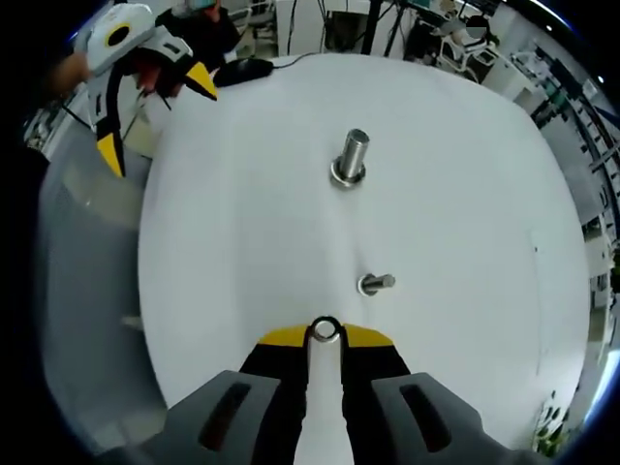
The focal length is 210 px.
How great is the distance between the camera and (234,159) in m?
0.218

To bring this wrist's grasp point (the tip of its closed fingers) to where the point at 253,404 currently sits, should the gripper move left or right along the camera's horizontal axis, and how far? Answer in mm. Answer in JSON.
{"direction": "left", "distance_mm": 23}

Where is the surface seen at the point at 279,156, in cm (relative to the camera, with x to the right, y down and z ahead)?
(-4.4, -9.1, 22.0)

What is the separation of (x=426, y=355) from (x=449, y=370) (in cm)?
4.5

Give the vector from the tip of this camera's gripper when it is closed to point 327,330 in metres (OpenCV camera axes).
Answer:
(0.003, 0.002, 0.002)

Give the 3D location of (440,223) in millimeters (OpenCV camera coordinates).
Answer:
(139, -15, 204)

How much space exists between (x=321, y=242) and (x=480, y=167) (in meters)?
0.281

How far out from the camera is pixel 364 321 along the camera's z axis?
0.174 m

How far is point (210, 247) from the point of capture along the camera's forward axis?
188 millimetres

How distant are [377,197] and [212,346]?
0.228 meters

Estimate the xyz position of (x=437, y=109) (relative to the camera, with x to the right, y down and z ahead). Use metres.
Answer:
(0.211, -0.224, 0.267)

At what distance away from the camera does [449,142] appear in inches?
9.59

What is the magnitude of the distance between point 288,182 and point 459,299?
228 millimetres

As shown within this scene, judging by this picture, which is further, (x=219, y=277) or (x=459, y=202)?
(x=459, y=202)

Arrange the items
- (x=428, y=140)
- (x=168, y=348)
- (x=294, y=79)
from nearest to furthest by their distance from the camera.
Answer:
(x=168, y=348)
(x=428, y=140)
(x=294, y=79)

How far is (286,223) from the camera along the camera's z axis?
0.648 ft

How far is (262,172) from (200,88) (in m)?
0.129

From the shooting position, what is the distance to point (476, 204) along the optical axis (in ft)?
0.703

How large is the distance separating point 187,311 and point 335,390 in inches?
6.50

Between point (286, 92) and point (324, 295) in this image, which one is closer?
point (324, 295)

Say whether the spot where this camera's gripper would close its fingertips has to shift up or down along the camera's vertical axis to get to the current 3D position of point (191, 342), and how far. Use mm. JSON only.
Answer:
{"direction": "down", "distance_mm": 46}

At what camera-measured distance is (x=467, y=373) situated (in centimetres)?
15.3

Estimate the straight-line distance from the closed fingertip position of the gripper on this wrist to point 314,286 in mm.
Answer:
59

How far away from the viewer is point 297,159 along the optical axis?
219 millimetres

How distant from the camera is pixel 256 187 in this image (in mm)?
208

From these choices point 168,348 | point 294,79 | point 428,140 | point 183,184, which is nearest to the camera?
point 168,348
